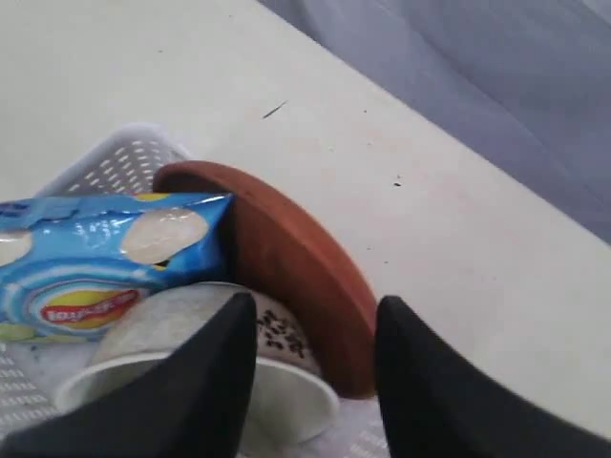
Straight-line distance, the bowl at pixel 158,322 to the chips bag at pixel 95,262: 4 cm.
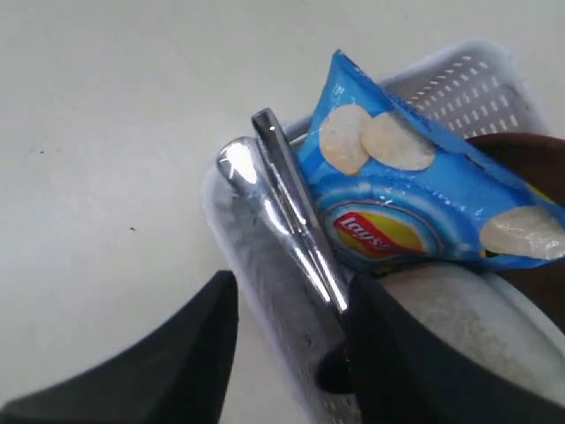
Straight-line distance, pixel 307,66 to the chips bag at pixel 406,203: 13 cm.
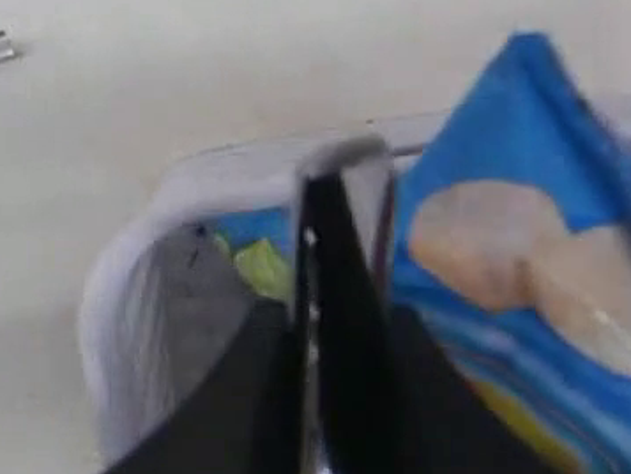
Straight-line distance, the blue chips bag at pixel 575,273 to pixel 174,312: 12 cm.
